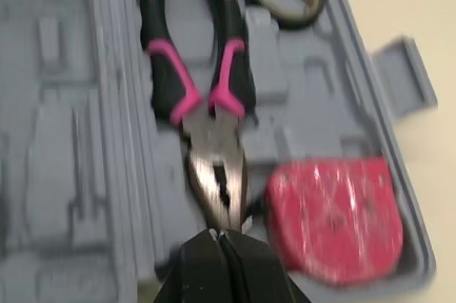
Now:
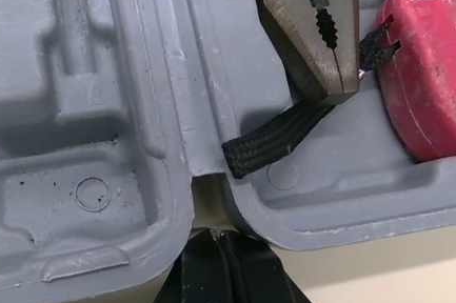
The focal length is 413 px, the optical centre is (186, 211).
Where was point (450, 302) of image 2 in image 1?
out of view
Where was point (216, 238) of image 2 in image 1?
on the gripper
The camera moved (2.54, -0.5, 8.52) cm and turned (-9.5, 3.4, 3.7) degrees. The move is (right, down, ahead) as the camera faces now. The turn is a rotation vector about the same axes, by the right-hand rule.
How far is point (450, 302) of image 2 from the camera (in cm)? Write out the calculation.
In image 1: out of view, so can't triangulate
Depth by eye ≈ 11.9 cm
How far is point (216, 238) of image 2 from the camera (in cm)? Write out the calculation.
In image 1: it moves with the camera, so can't triangulate
Depth by eye ≈ 8.6 cm
